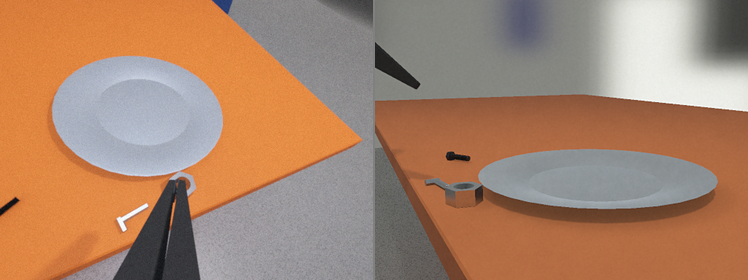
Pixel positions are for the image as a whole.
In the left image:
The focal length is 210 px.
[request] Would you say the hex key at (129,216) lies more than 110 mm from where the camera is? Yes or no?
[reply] Yes
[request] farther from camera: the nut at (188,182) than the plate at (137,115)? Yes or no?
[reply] No
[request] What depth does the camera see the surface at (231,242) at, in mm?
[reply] Roughly 947 mm
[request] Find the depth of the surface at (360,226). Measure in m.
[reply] Roughly 1.146 m
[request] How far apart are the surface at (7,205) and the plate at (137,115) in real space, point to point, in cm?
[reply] Roughly 19.3 cm
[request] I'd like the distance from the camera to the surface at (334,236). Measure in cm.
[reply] Roughly 107.5 cm
